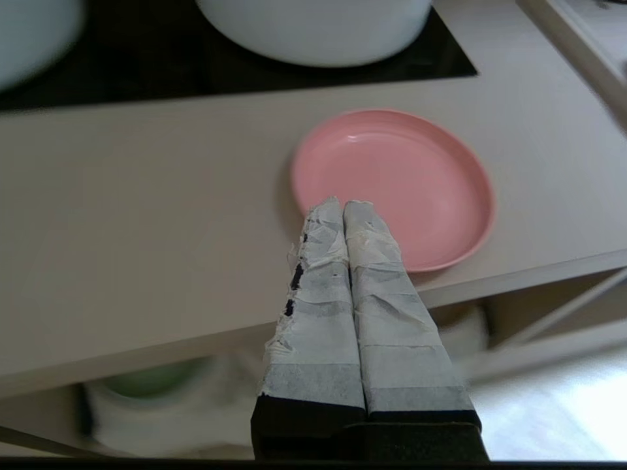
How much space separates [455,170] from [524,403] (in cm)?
103.9

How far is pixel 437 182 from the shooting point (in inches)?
17.78

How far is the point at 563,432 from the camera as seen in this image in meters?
1.188

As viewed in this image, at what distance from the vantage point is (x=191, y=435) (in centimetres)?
76.0

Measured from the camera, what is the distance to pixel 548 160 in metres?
0.499

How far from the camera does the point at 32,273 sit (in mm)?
343

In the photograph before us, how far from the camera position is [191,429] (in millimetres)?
745

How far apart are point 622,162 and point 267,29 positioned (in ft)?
1.477

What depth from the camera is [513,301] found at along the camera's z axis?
2.589 ft

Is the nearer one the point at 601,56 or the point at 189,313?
the point at 189,313

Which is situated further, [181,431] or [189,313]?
[181,431]

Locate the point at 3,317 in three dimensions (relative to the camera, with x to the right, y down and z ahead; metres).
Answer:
(-0.240, 0.064, 0.322)

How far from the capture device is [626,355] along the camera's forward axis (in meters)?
1.305

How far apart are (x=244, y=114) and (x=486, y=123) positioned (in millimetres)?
290

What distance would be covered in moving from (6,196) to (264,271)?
0.241 m

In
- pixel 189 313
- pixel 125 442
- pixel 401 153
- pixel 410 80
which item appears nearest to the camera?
pixel 189 313

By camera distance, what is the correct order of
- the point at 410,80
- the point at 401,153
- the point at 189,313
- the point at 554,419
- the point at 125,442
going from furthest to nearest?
the point at 554,419, the point at 125,442, the point at 410,80, the point at 401,153, the point at 189,313

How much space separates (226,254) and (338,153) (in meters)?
0.163

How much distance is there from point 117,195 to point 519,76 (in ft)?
1.719

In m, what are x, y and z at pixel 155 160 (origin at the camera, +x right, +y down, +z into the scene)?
(-0.155, -0.074, 0.417)

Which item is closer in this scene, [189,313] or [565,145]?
[189,313]

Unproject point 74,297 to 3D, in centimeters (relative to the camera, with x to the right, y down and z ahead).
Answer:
(-19.2, 5.0, 33.8)

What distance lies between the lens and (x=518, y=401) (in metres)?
1.211
